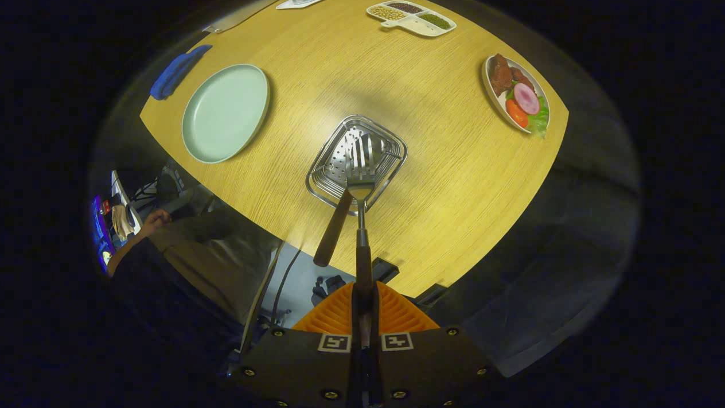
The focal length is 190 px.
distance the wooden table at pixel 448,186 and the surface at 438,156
59 mm.

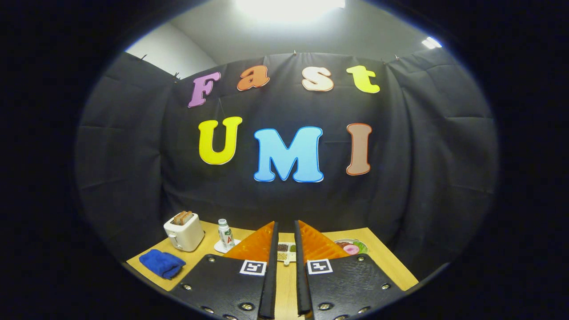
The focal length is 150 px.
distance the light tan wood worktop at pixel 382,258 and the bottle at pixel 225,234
713 mm.

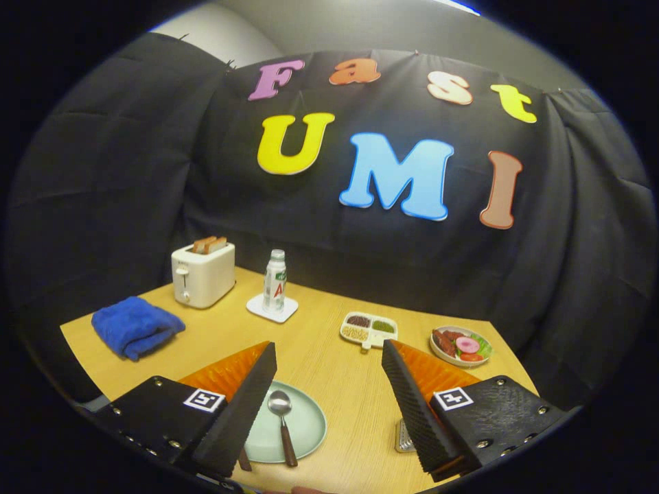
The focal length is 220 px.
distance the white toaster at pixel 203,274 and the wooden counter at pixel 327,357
400 mm.

